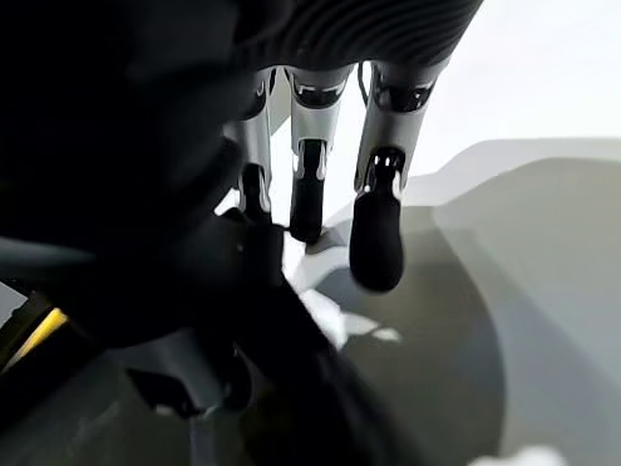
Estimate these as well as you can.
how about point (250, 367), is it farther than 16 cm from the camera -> nope
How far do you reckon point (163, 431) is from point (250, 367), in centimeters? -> Roughly 5.7 cm.
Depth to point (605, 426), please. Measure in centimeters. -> Approximately 7.8 cm.
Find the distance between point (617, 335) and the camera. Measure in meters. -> Around 0.087 m.
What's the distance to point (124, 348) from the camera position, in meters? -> 0.077 m or so.
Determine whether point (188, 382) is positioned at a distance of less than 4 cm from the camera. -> nope
